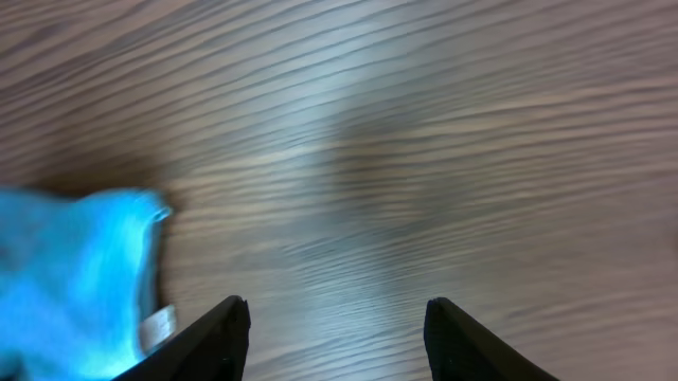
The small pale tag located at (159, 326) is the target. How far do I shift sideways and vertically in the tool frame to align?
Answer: left 14.6 centimetres, down 14.8 centimetres
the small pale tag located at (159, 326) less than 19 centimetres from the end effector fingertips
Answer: nope
